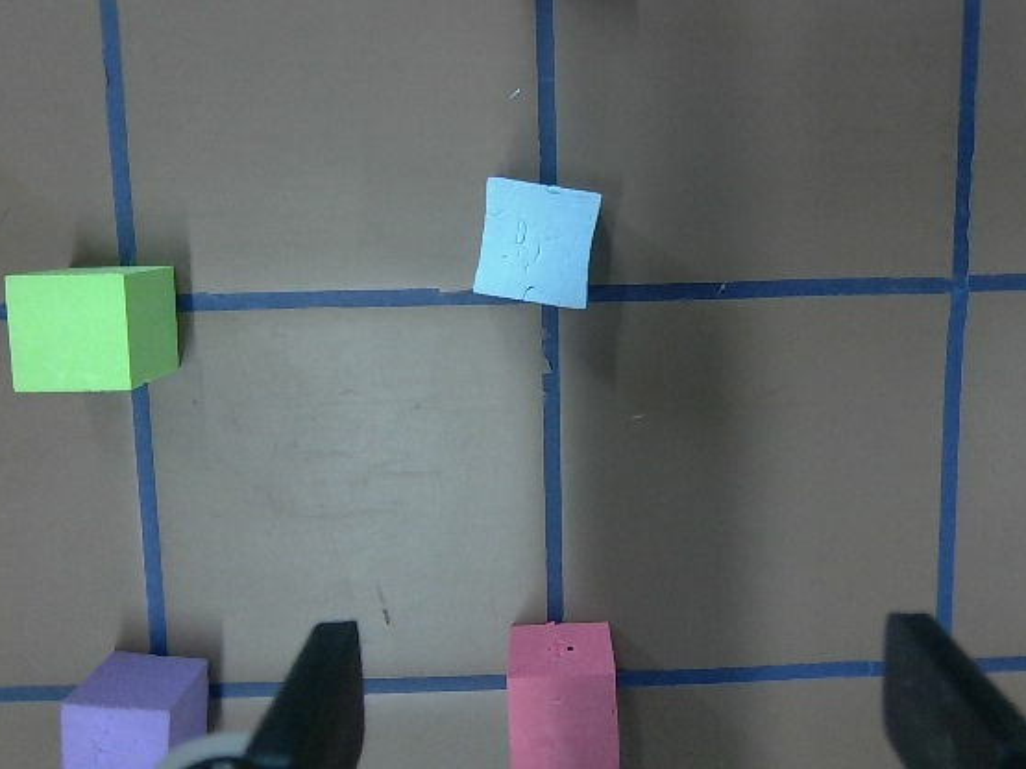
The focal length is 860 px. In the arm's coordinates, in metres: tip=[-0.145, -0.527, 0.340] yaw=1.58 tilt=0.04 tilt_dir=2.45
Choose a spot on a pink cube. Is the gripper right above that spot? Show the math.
Pink cube: pixel (564, 714)
Going straight down, the gripper lands at: (559, 380)
Error right in the picture ~ -0.003 m
Error up in the picture ~ -0.178 m
Picture right, in the arm's axes = (cos(yaw), sin(yaw)) = (cos(1.58), sin(1.58)) = (-0.009, 1.000)
Picture up, in the arm's axes = (-sin(yaw), cos(yaw)) = (-1.000, -0.009)
Move = error right * picture right + error up * picture up = -0.003 * (-0.009, 1.000) + (-0.178) * (-1.000, -0.009) = (0.178, -0.001) m
New position = tip + move = (-0.145, -0.527) + (0.178, -0.001) = (0.033, -0.528) m
Distance to move = sqrt(0.178**2 + (-0.001)**2) = 0.178 m
Lined up (within 0.02 m)? 0.178 >= 0.02, so no
